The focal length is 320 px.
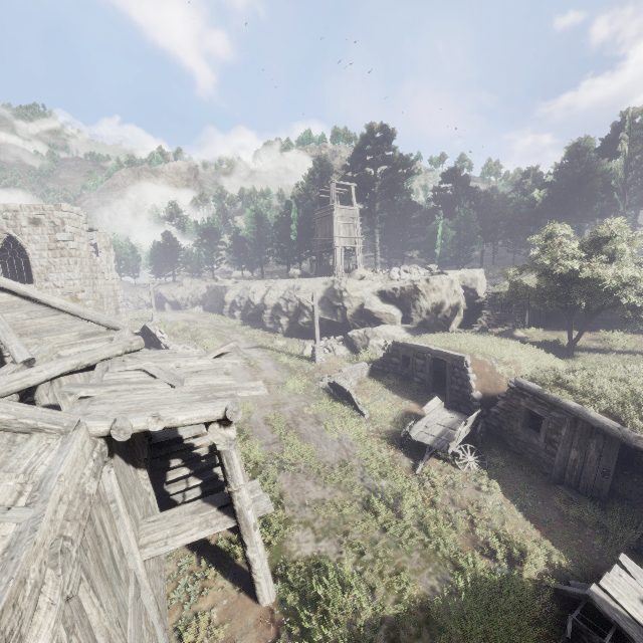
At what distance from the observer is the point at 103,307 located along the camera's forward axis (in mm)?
20938

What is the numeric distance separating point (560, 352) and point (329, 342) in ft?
47.8

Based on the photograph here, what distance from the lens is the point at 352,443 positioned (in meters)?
12.7

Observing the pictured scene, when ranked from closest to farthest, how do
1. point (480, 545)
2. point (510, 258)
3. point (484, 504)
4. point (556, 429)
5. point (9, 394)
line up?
point (9, 394)
point (480, 545)
point (484, 504)
point (556, 429)
point (510, 258)

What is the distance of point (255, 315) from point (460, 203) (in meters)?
26.5

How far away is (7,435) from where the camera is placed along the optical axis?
451 centimetres

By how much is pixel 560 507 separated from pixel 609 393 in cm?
384

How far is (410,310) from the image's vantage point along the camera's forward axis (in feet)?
76.5

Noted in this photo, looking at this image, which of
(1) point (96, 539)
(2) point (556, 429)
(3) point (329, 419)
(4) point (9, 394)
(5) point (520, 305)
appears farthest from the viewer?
(5) point (520, 305)

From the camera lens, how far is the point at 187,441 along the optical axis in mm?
10641

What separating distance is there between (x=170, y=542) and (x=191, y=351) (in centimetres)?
527

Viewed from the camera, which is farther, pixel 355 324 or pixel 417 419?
pixel 355 324

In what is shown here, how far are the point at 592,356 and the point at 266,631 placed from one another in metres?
20.2

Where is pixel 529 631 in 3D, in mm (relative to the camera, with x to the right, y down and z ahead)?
(4301, 6394, 6633)

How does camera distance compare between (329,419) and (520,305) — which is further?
(520,305)

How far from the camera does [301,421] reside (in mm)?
14445

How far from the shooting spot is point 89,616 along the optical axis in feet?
12.3

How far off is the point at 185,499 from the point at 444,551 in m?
7.28

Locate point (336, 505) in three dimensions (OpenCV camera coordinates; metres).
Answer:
(0.45, 5.66, 9.87)

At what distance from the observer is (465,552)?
838 centimetres

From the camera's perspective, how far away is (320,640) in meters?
6.62

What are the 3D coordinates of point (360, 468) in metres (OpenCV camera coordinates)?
(1.37, 5.21, 11.38)
